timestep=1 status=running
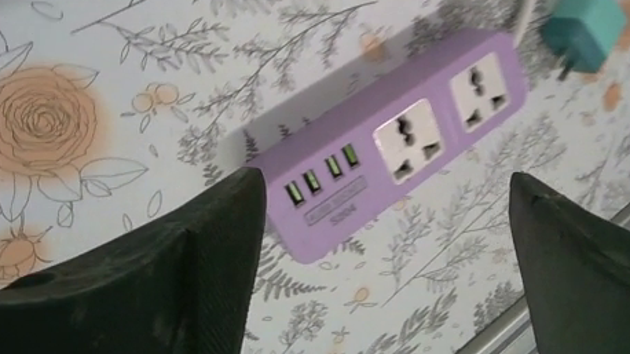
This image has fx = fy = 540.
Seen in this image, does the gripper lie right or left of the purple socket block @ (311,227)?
right
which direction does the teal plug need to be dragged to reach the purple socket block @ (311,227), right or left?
left
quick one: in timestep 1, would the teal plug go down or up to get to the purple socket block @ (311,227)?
down
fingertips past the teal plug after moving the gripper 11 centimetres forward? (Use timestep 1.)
no
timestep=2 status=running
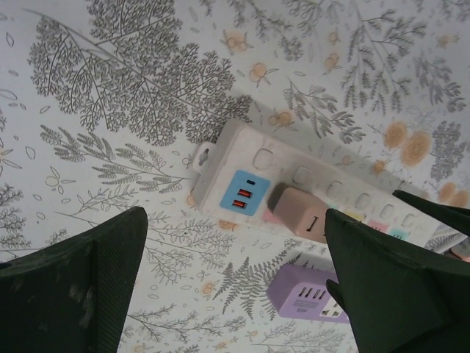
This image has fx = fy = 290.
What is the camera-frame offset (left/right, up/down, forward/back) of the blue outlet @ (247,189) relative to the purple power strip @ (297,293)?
left by 5.8 centimetres / up by 11.4 centimetres / back by 7.3 centimetres
